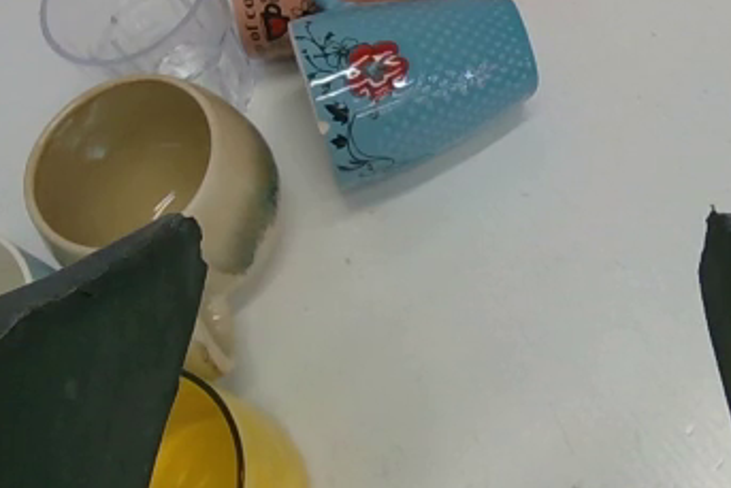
Taken left-right from the claw, the beige mug at x=145, y=148 is located 14.8 centimetres to the left.
From the hand's current position, the red flower at x=378, y=69 is to the left.
In the pointing direction, the distance still to close between the jaws and the red flower at x=378, y=69 is 16.8 centimetres.
Aligning the TCP with the yellow mug at x=261, y=482 requires a shift to the left.
